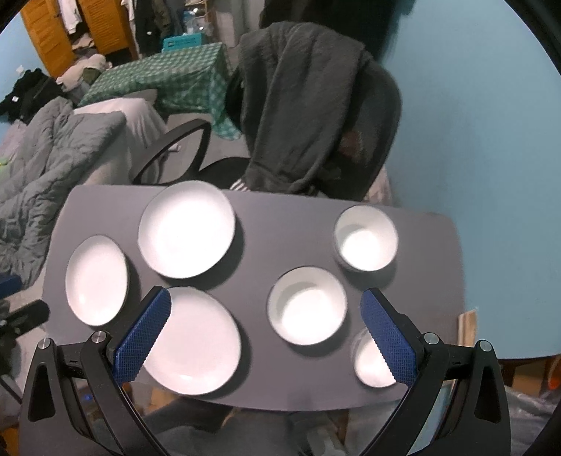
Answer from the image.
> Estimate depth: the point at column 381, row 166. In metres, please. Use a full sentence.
From the viewpoint of this photo, the point at column 381, row 166 is 0.383 m away.
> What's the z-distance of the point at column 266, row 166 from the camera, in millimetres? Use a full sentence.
The z-distance from the camera to the point at column 266, row 166 is 625 mm.
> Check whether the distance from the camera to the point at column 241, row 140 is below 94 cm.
no
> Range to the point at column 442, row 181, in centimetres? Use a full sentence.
The point at column 442, row 181 is at a depth of 46.6 cm.
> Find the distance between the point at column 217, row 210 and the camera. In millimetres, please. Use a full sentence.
Seen from the camera, the point at column 217, row 210 lies at a depth of 366 mm.
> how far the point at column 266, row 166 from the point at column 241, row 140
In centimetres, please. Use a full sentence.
The direct distance between the point at column 266, row 166 and the point at column 241, row 140 works out to 79.6 cm.
